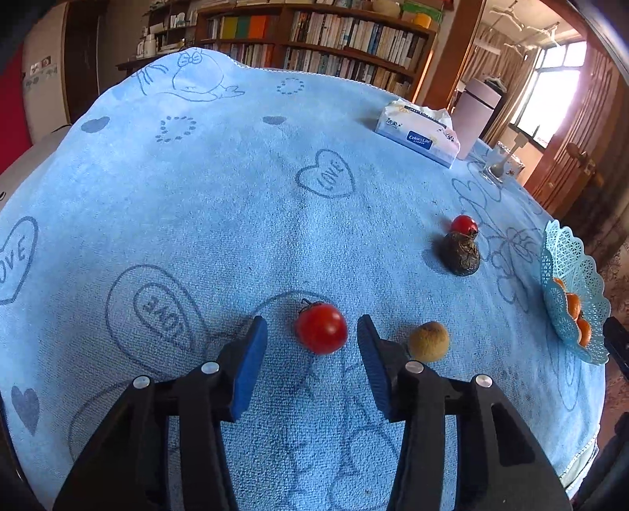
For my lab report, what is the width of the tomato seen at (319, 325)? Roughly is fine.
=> 1 inch
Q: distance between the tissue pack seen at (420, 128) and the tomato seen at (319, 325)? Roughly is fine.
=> 12 inches
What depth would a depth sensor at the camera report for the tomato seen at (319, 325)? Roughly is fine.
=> 5 inches
